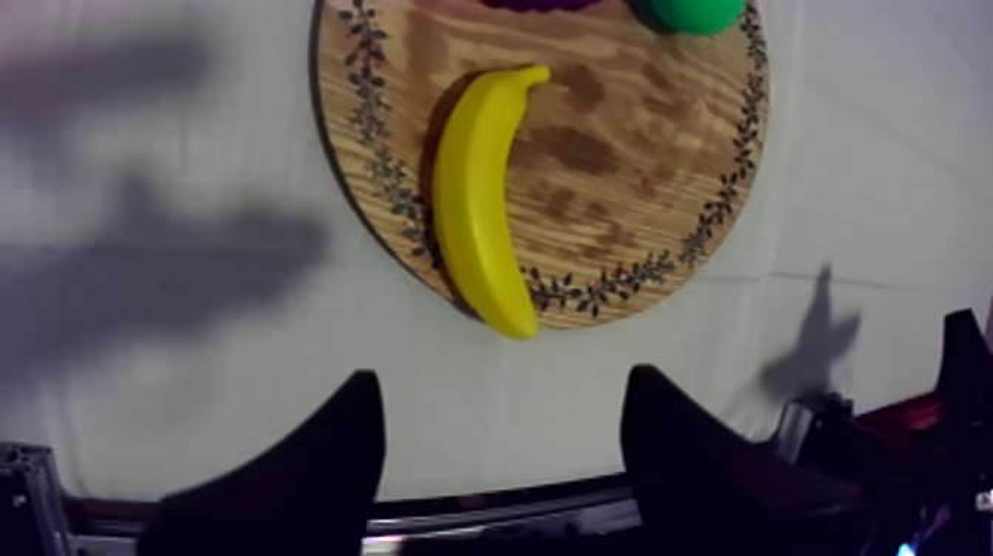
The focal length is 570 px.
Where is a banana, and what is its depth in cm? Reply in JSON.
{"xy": [488, 114], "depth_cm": 29.5}
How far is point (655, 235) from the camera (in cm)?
37.8
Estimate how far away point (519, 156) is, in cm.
33.9
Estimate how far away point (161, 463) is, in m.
0.28
